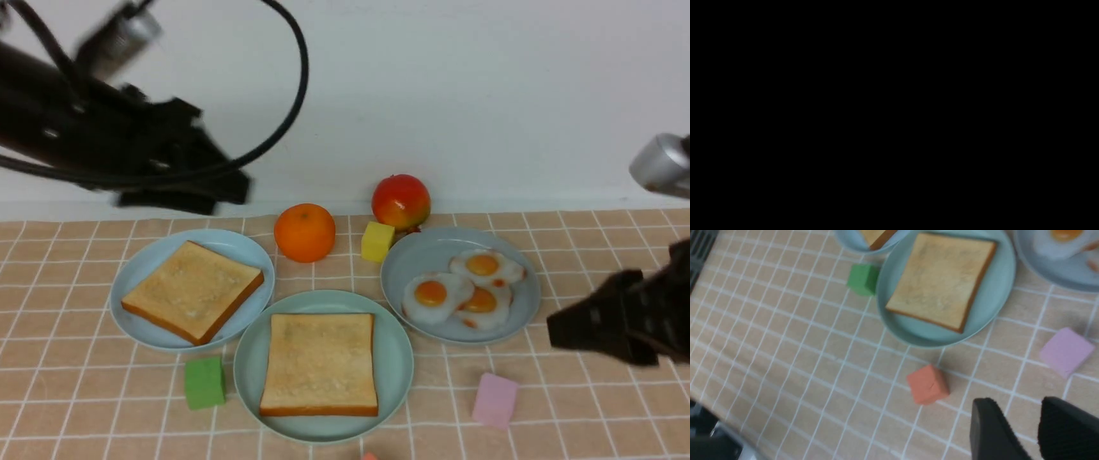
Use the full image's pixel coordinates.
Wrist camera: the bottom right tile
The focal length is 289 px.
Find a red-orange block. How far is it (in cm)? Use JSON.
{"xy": [928, 384], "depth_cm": 33.6}
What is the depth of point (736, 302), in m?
0.599
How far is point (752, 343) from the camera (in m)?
0.543
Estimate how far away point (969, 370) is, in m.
0.354
